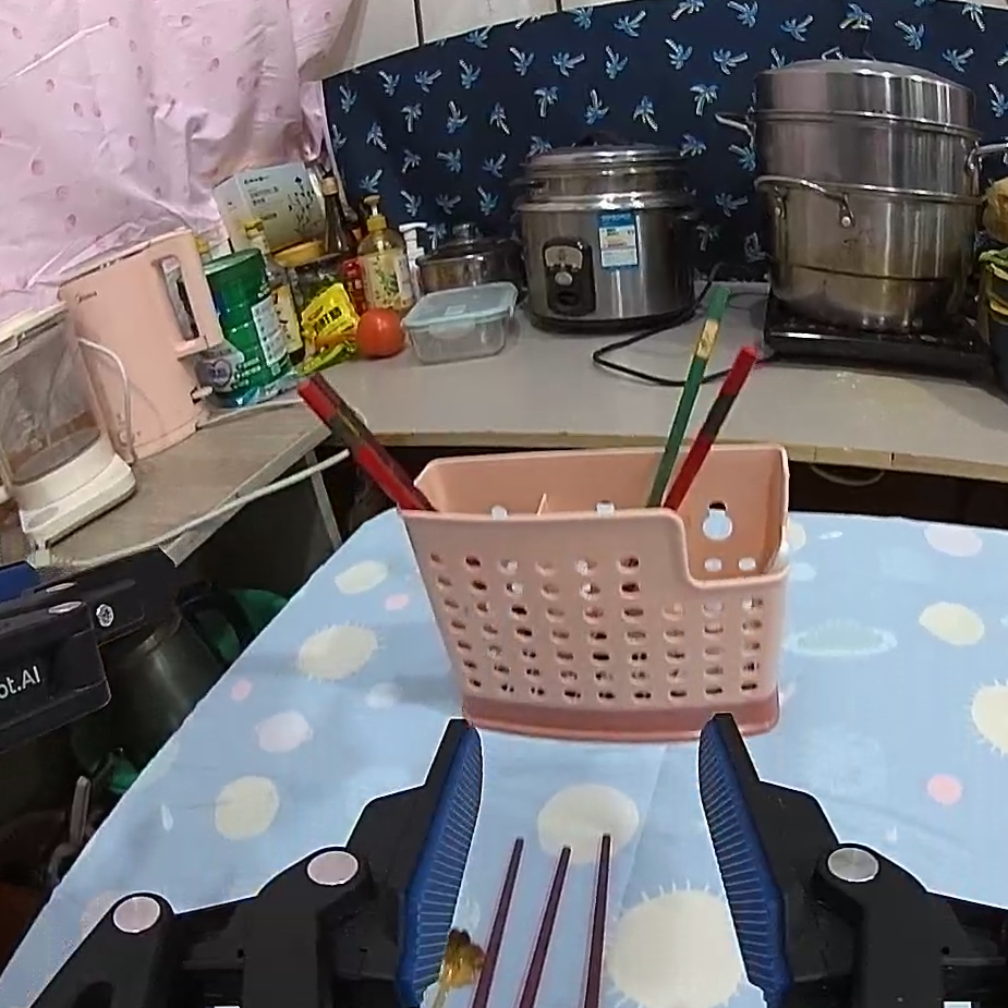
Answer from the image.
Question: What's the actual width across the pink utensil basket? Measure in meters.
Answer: It's about 0.178 m across.

